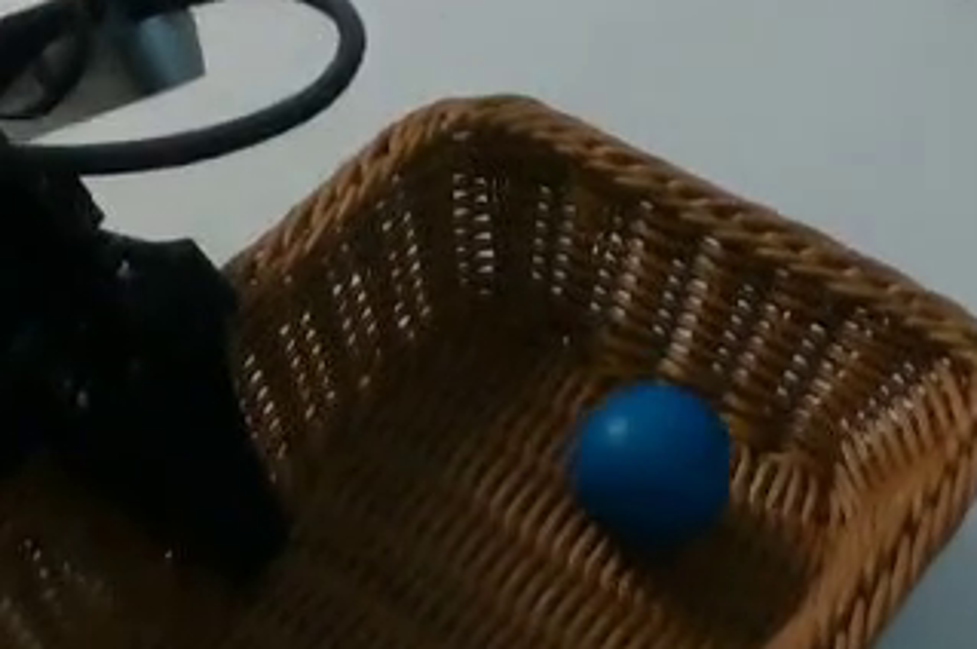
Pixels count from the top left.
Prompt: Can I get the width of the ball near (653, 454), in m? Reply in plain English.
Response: 0.044 m

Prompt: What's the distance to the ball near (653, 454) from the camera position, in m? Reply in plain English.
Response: Roughly 0.504 m from the viewpoint.

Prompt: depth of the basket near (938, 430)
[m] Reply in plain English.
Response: It's roughly 0.499 m from the lens.

